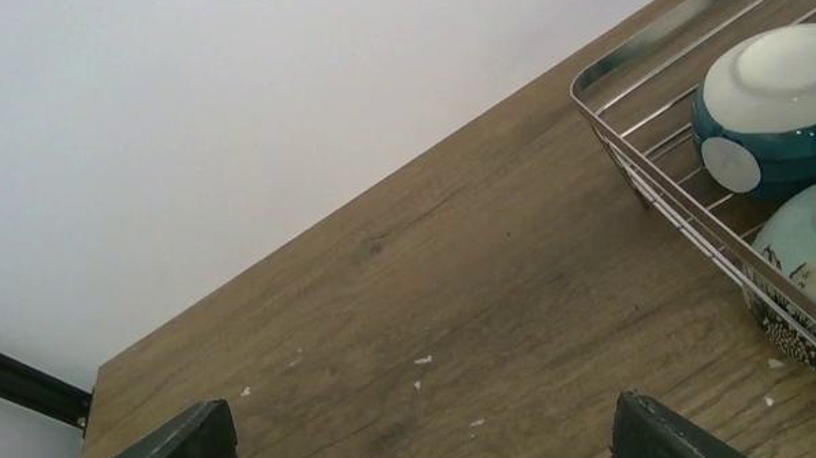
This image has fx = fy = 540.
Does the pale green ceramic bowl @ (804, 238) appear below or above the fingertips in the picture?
above
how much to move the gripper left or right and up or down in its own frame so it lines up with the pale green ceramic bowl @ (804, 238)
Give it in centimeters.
right: 18.6 centimeters, then down: 3.8 centimeters
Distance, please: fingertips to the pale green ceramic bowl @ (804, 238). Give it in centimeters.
24.8 centimeters
